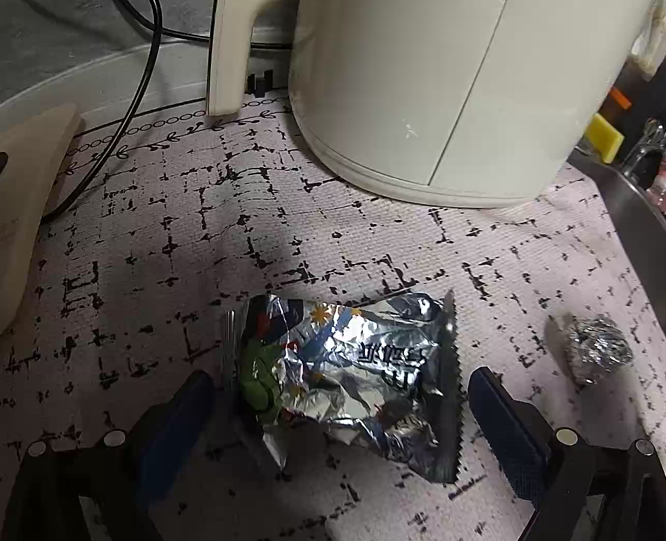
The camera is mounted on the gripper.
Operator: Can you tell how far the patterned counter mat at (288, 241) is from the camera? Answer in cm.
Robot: The patterned counter mat at (288, 241) sits about 16.4 cm away.
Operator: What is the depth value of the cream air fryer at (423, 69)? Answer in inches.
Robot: Maybe 4.6 in.
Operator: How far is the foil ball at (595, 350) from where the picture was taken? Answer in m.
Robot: Around 0.122 m.
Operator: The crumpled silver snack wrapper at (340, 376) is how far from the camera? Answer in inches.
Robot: I'd estimate 4.3 in.
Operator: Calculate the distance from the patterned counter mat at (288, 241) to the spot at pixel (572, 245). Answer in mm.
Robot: The distance is about 215 mm.
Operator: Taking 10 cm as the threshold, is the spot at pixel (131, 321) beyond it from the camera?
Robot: Yes
